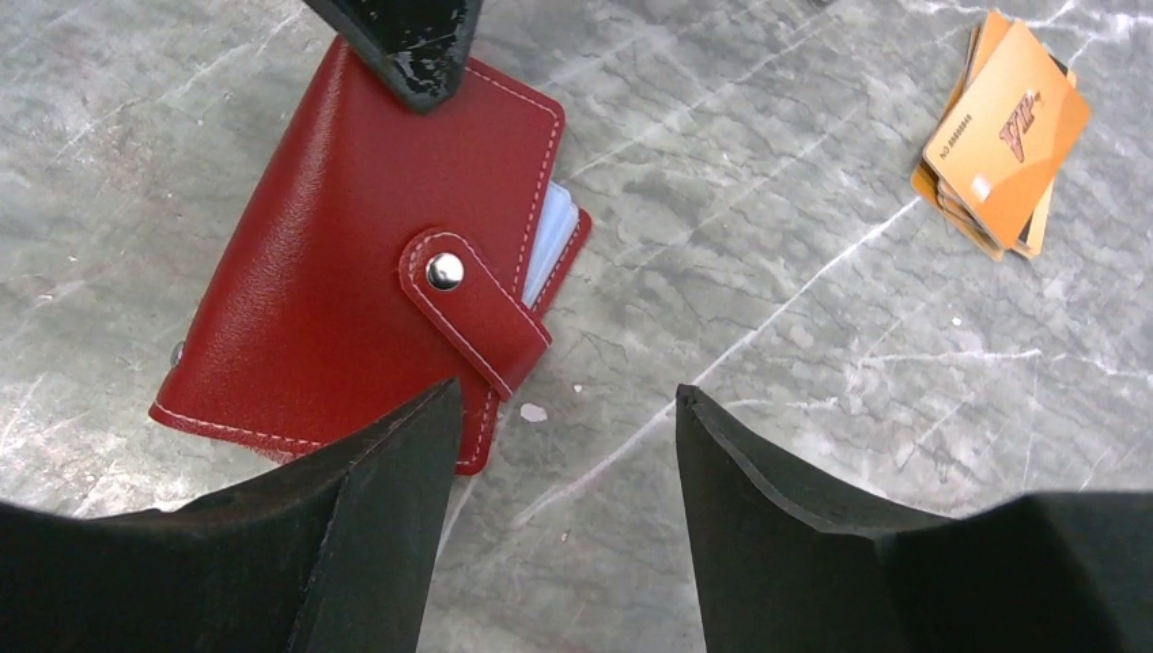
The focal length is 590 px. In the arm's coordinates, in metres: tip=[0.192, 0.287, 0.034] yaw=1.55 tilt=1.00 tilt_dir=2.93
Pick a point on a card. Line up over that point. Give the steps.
Card: at (1002, 142)
Spot straight below the gripper: (542, 395)
Error right in the picture ≈ 0.186 m
Error up in the picture ≈ 0.099 m
Picture right, in the arm's axes = (cos(yaw), sin(yaw)) = (cos(1.55), sin(1.55)) = (0.021, 1.000)
Picture up, in the arm's axes = (-sin(yaw), cos(yaw)) = (-1.000, 0.021)
Move = error right × picture right + error up × picture up = 0.186 × (0.021, 1.000) + 0.099 × (-1.000, 0.021) = (-0.095, 0.188) m
Target = tip + move = (0.192, 0.287) + (-0.095, 0.188) = (0.097, 0.475) m
Length of the move = √((-0.095)² + 0.188²) = 0.211 m
Lined up before moving (within 0.02 m)? 0.211 ≥ 0.02, so no
